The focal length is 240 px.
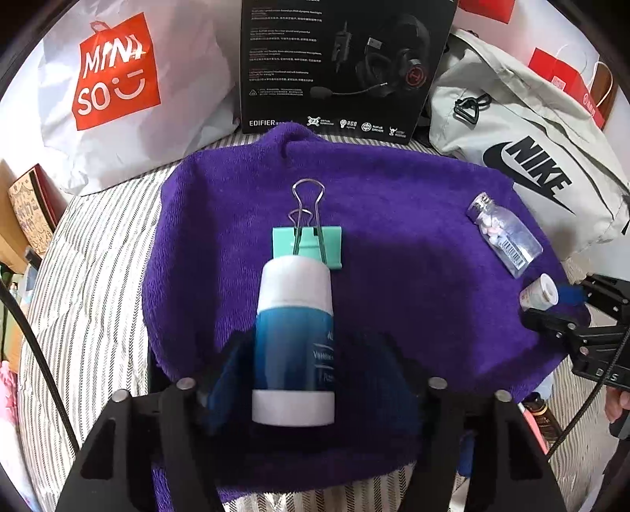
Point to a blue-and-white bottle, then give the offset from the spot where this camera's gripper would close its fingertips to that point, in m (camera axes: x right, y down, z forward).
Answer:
(293, 339), offset (-0.007, -0.009, -0.039)

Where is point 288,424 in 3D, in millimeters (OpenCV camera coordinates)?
(-9, 55, 76)

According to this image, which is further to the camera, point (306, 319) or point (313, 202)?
point (313, 202)

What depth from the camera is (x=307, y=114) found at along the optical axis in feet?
0.735

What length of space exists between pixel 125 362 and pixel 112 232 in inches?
4.60

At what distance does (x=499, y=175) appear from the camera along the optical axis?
0.655ft

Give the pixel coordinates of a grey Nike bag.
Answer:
(532, 158)

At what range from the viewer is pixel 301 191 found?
0.180 m

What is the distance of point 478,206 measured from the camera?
17.8 cm

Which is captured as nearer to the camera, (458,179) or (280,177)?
(280,177)

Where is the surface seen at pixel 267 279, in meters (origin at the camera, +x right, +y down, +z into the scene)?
(-0.020, 0.003, 0.108)

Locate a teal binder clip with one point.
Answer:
(307,246)

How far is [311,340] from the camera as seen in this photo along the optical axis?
93 millimetres

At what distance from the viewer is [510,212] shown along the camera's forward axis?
0.523 ft

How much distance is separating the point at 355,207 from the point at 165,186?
0.146 metres

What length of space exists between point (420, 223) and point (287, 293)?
0.138m

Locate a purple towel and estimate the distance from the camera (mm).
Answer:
(414,236), 173 mm

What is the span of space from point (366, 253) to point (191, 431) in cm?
14.2

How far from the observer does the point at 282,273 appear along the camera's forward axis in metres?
0.107

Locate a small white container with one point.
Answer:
(540,292)

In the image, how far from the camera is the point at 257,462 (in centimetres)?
9.2

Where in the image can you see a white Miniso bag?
[118, 79]

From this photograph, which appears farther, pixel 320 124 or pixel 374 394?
pixel 320 124
